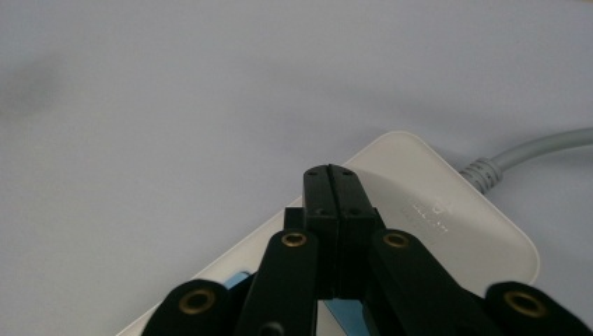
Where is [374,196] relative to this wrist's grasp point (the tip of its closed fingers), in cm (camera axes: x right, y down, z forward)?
(2.0, 0.4, 0.2)

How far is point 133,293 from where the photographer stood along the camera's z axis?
0.462ft

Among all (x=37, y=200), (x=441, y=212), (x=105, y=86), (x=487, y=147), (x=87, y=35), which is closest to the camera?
(x=441, y=212)

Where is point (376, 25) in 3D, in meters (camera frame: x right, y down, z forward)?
(0.047, -0.083, 0.177)

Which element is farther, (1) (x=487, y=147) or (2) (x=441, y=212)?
(1) (x=487, y=147)

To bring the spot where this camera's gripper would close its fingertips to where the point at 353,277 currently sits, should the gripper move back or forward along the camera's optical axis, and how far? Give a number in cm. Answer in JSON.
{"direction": "back", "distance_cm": 3.4}

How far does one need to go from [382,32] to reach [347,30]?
0.020m

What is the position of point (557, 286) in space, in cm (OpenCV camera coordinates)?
(10.0, 4.5, 11.6)

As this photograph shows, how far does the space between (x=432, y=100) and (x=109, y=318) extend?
0.186 metres

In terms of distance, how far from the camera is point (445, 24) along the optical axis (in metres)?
0.169

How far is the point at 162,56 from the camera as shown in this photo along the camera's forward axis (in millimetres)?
196

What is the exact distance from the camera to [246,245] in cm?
11.4

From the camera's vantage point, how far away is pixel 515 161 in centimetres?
12.9

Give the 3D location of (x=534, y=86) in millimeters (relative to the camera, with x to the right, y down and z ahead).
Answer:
(116, -40, 147)

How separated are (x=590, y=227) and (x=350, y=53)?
13.4 centimetres

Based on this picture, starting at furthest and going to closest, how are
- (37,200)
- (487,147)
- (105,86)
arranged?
(105,86), (37,200), (487,147)

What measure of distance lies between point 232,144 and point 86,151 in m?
0.091

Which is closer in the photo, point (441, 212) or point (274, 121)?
point (441, 212)

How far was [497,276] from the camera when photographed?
100mm

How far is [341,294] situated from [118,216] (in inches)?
5.17

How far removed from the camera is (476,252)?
0.103 meters

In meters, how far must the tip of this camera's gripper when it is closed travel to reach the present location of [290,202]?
0.035

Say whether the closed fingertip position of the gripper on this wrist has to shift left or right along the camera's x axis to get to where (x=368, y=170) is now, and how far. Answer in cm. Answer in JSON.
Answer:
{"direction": "right", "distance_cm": 2.0}

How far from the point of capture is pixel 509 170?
0.442ft

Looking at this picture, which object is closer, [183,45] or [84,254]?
[84,254]

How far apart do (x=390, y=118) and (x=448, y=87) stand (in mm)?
34

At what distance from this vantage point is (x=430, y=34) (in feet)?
0.553
